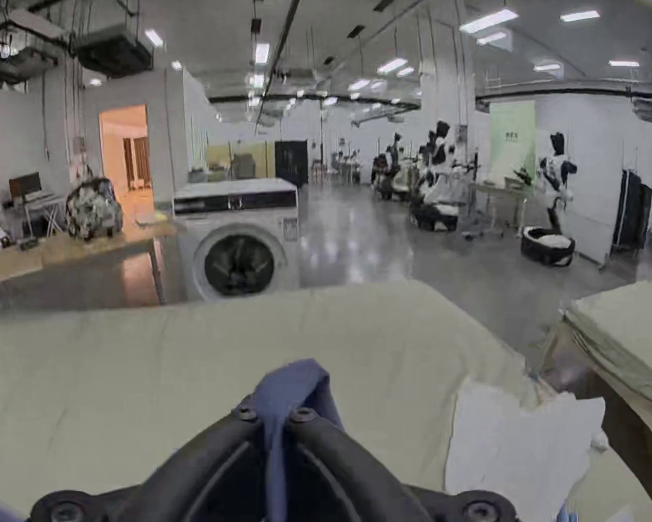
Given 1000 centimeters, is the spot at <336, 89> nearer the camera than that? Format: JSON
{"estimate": true}

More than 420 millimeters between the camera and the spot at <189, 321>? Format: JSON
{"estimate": true}

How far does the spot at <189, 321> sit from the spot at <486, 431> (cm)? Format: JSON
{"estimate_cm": 76}

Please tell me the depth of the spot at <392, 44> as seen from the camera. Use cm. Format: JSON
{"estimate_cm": 648}

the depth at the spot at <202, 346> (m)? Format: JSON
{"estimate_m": 0.64}

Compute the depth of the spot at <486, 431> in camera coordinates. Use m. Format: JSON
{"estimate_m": 0.42}

